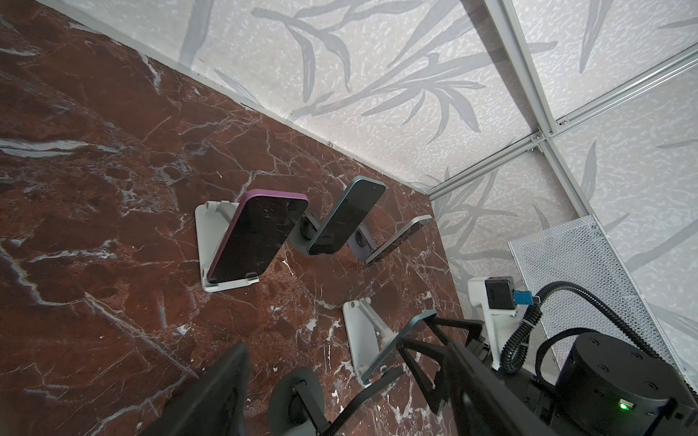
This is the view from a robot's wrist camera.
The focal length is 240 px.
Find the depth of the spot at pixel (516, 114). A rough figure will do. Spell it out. six hundred fifty-one millimetres
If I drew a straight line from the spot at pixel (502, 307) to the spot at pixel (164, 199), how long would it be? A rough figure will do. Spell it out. four hundred twenty millimetres
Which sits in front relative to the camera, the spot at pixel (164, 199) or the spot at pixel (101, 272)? the spot at pixel (101, 272)
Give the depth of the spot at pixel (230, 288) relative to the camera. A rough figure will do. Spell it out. three hundred twenty-one millimetres
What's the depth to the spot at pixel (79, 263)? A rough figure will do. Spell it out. two hundred thirty-seven millimetres
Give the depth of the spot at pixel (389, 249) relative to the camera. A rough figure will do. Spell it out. four hundred eighty-five millimetres
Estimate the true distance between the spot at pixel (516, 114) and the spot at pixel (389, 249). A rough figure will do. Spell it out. five hundred twelve millimetres
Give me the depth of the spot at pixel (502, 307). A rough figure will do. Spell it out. two hundred seventy-three millimetres
